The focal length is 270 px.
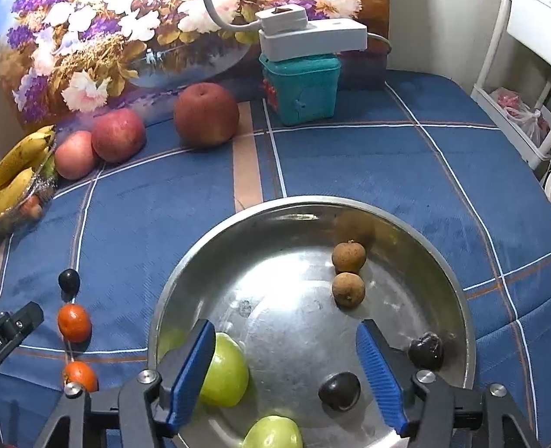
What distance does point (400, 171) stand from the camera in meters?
0.262

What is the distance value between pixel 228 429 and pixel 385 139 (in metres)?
0.332

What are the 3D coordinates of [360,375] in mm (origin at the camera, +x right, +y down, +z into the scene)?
(63, 110, 166)

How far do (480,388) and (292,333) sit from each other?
6.81 inches

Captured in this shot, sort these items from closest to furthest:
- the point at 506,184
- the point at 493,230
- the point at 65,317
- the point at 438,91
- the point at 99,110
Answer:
the point at 65,317 → the point at 493,230 → the point at 506,184 → the point at 99,110 → the point at 438,91

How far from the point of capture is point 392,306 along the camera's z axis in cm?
19.1

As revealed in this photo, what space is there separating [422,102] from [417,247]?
0.946ft

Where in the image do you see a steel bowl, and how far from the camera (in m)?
(434, 255), 0.177 m

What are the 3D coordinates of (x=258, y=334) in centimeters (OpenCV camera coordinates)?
(-1.3, 8.3, 19.0)

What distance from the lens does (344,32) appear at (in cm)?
22.7

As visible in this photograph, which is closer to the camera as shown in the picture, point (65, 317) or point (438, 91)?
point (65, 317)

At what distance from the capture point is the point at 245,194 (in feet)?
0.821

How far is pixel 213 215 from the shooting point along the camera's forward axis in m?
0.243

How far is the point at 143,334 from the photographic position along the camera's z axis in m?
0.192

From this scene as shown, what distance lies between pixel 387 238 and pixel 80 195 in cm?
36.7

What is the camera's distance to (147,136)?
33.8 centimetres

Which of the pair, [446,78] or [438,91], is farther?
[446,78]

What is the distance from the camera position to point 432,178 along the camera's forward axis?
256 mm
